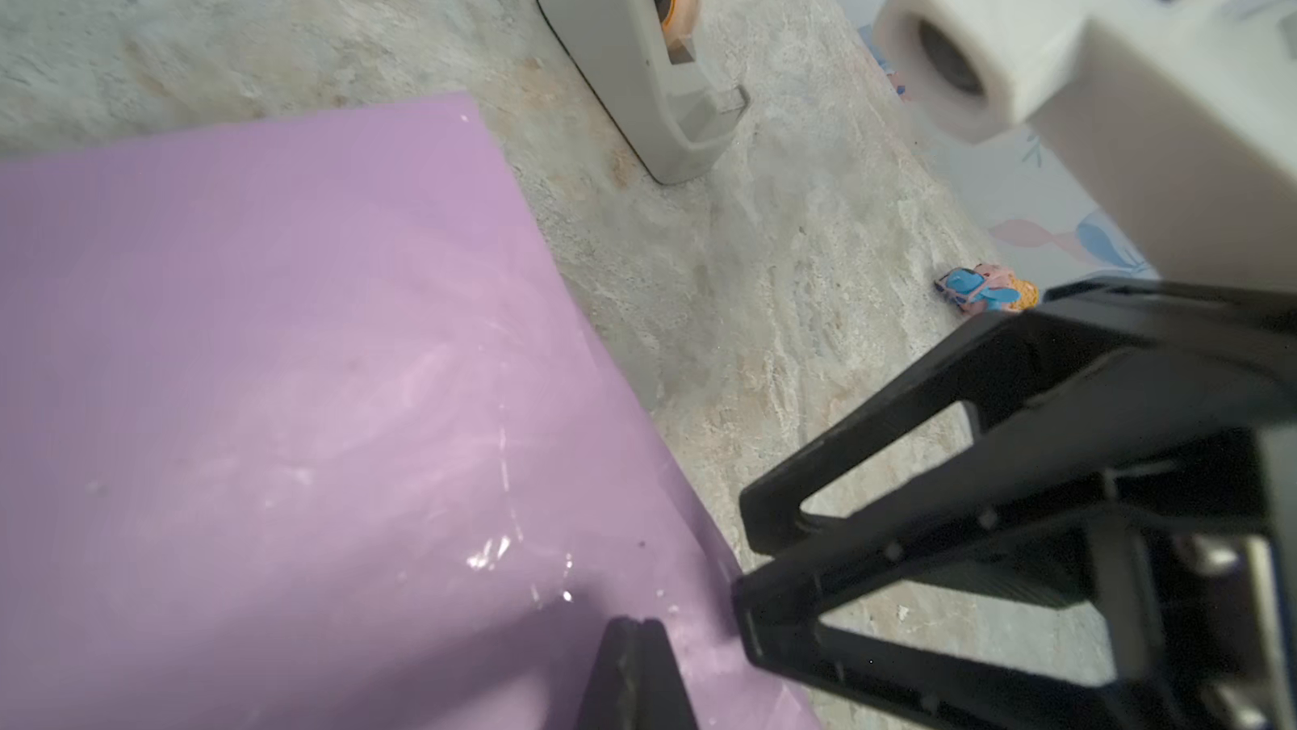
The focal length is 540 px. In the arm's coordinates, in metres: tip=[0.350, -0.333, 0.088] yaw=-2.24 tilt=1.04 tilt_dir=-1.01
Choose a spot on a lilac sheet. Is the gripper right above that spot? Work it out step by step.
Lilac sheet: at (284, 412)
Spot straight below the gripper: (490, 647)
Error right in the picture: about -0.060 m
Error up in the picture: about 0.025 m
Picture right, in the arm's axes = (cos(yaw), sin(yaw)) = (cos(-2.24), sin(-2.24)) = (-0.620, -0.784)
Picture up, in the arm's axes = (-sin(yaw), cos(yaw)) = (0.784, -0.620)
Move = error right * picture right + error up * picture up = -0.060 * (-0.620, -0.784) + 0.025 * (0.784, -0.620) = (0.057, 0.032) m
Target = tip + move = (0.350, -0.333) + (0.057, 0.032) = (0.407, -0.301) m
Length of the move = sqrt(0.057^2 + 0.032^2) = 0.065 m
Lined up (within 0.02 m)? 0.065 >= 0.02, so no
